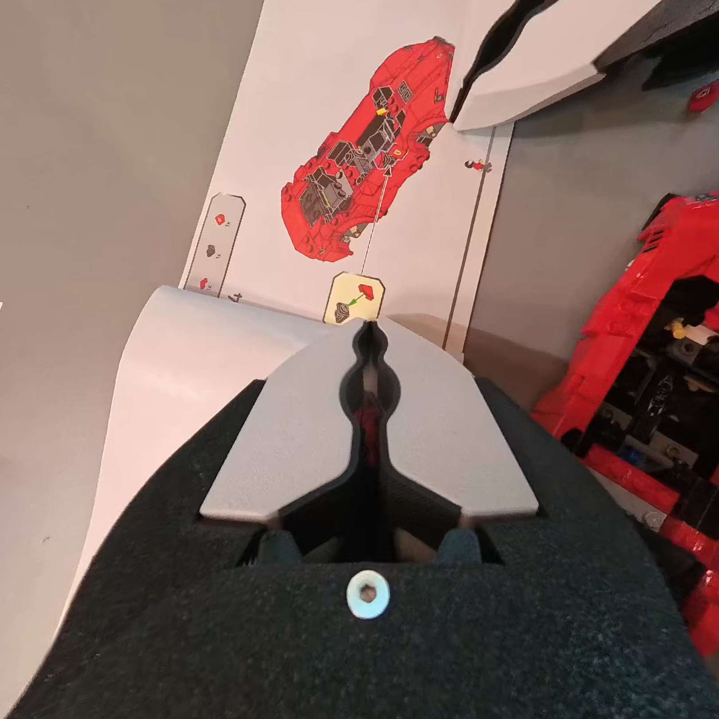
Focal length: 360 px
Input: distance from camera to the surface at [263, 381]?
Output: About 9.7 cm.
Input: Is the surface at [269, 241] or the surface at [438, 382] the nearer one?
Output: The surface at [438, 382].
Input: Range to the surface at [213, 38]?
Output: About 16.8 cm.
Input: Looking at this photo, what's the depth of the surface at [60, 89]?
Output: About 17.5 cm.
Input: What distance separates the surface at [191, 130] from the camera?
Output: About 16.5 cm.
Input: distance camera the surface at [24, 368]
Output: About 16.4 cm.
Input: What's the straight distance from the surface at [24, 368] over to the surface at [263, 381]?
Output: About 14.0 cm.
